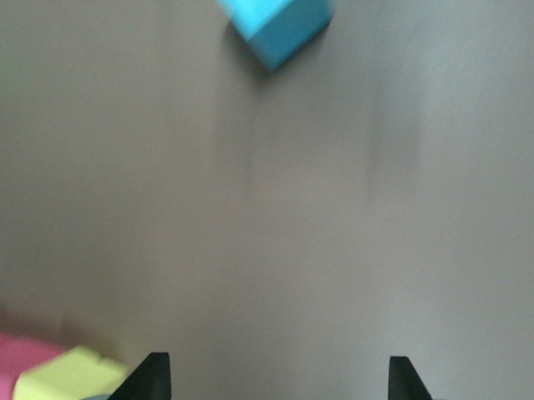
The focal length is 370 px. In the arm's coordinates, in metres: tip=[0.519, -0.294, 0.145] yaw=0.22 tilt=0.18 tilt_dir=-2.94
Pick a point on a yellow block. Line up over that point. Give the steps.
Yellow block: at (47, 388)
Where the gripper would land: (324, 293)
Error right in the image ≈ -0.229 m
Error up in the image ≈ -0.077 m
Image right, in the arm's axes = (cos(yaw), sin(yaw)) = (cos(0.22), sin(0.22)) = (0.976, 0.218)
Image up, in the arm's axes = (-sin(yaw), cos(yaw)) = (-0.218, 0.976)
Move = error right × image right + error up × image up = -0.229 × (0.976, 0.218) + (-0.077) × (-0.218, 0.976) = (-0.207, -0.125) m
New position = tip + move = (0.519, -0.294) + (-0.207, -0.125) = (0.312, -0.419) m
Length of the move = √((-0.207)² + (-0.125)²) = 0.242 m
Lined up before the move (within 0.02 m)? 0.242 ≥ 0.02, so no
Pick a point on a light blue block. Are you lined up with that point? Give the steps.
Light blue block: at (276, 28)
Where the gripper would land: (324, 293)
Error right in the image ≈ -0.025 m
Error up in the image ≈ 0.195 m
Image right, in the arm's axes = (cos(yaw), sin(yaw)) = (cos(0.22), sin(0.22)) = (0.976, 0.218)
Image up, in the arm's axes = (-sin(yaw), cos(yaw)) = (-0.218, 0.976)
Move = error right × image right + error up × image up = -0.025 × (0.976, 0.218) + 0.195 × (-0.218, 0.976) = (-0.067, 0.185) m
New position = tip + move = (0.519, -0.294) + (-0.067, 0.185) = (0.452, -0.109) m
Length of the move = √((-0.067)² + 0.185²) = 0.197 m
Lined up (within 0.02 m)? 0.197 ≥ 0.02, so no
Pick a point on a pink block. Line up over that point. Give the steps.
Pink block: at (17, 355)
Where the gripper would land: (324, 293)
Error right in the image ≈ -0.293 m
Error up in the image ≈ -0.066 m
Image right, in the arm's axes = (cos(yaw), sin(yaw)) = (cos(0.22), sin(0.22)) = (0.976, 0.218)
Image up, in the arm's axes = (-sin(yaw), cos(yaw)) = (-0.218, 0.976)
Move = error right × image right + error up × image up = -0.293 × (0.976, 0.218) + (-0.066) × (-0.218, 0.976) = (-0.272, -0.128) m
New position = tip + move = (0.519, -0.294) + (-0.272, -0.128) = (0.247, -0.422) m
Length of the move = √((-0.272)² + (-0.128)²) = 0.301 m
Lined up before the move (within 0.02 m)? 0.301 ≥ 0.02, so no
